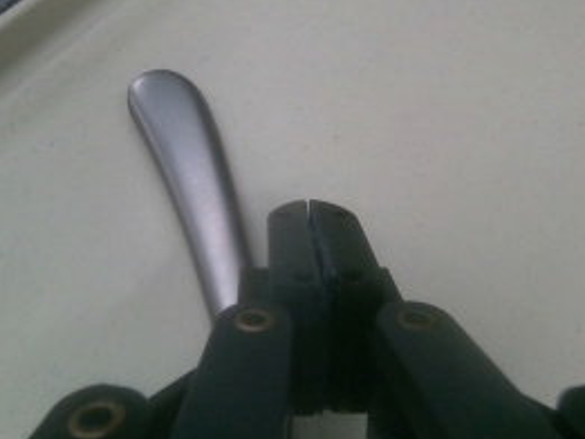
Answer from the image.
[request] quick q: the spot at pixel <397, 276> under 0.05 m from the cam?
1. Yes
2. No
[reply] 2.
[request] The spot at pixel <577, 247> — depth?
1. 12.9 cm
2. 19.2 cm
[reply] 1.
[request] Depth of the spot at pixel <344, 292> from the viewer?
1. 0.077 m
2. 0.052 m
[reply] 1.
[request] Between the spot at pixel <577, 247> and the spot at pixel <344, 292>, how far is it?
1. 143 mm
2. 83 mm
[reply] 2.
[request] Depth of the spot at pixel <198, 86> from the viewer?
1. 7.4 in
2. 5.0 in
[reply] 2.
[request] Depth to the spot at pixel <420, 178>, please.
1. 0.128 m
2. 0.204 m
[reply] 1.
